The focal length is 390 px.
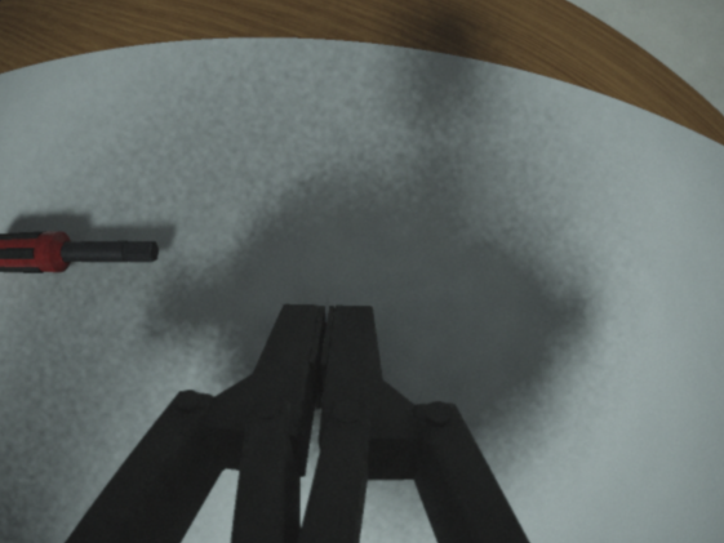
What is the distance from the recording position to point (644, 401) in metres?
0.099

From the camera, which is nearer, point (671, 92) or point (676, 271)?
point (676, 271)

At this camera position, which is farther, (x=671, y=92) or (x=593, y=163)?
(x=671, y=92)

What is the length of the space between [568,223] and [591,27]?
5.42 inches

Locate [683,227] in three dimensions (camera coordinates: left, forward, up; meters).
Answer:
(-0.131, 0.119, 0.018)

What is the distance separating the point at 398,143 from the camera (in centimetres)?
12.1

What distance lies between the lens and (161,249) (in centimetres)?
10.8

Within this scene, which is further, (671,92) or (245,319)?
(671,92)

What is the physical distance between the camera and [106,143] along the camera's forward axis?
0.119 metres

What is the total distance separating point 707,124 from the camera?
0.144 m

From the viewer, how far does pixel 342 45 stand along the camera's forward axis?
0.135 m

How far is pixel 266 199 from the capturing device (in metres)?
0.114

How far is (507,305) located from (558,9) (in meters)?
0.174

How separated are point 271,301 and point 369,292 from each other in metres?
0.027

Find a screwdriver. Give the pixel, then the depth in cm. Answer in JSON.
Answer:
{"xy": [56, 252], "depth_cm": 9.4}

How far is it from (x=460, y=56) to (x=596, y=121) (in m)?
0.063

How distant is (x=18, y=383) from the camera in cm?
9.2

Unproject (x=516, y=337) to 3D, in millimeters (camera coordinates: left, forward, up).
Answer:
(-45, 105, -19)
